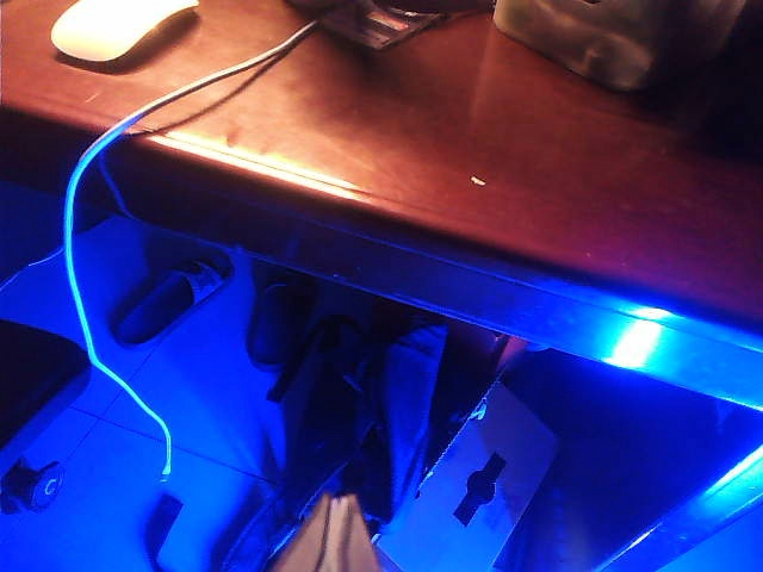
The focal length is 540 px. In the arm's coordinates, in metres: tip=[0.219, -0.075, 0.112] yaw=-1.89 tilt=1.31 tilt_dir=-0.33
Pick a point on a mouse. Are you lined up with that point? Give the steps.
Mouse: pixel (113, 23)
Going straight down, the gripper lands: below the image
Error right in the image ≈ -0.177 m
Error up in the image ≈ 0.335 m
Image right, in the arm's axes = (cos(yaw), sin(yaw)) = (cos(-1.89), sin(-1.89)) = (-0.314, -0.949)
Image up, in the arm's axes = (-sin(yaw), cos(yaw)) = (0.949, -0.314)
Move = error right × image right + error up × image up = -0.177 × (-0.314, -0.949) + 0.335 × (0.949, -0.314) = (0.373, 0.063) m
Target = tip + move = (0.219, -0.075) + (0.373, 0.063) = (0.592, -0.012) m
Length of the move = √(0.373² + 0.063²) = 0.378 m
Lined up (within 0.02 m)? 0.378 ≥ 0.02, so no
